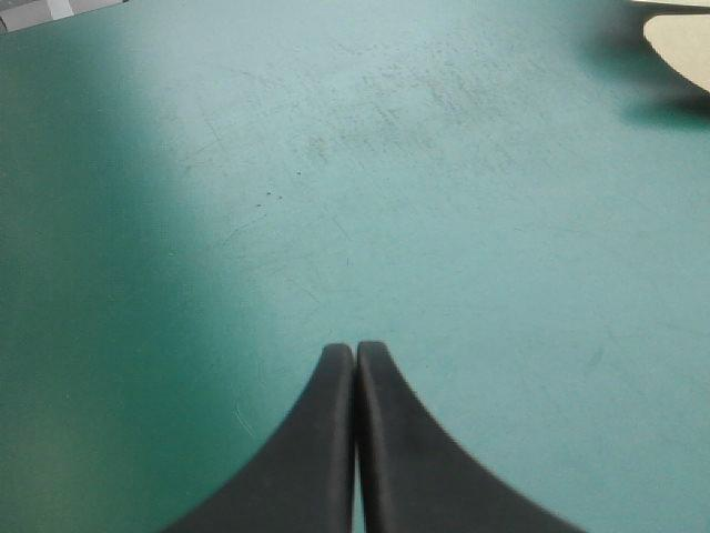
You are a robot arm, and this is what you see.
The estimated depth of the point at [21, 66] from the camera is 57.5 cm.
The estimated depth of the box at [682, 38] from the camera is 42.1 cm.
The estimated depth of the point at [563, 111] from the camera is 43.1 cm.
The estimated depth of the point at [142, 43] from the camera is 58.0 cm.
The estimated depth of the point at [622, 161] from the camera is 38.5 cm.
The estimated depth of the point at [308, 454] from the camera is 7.6 cm.
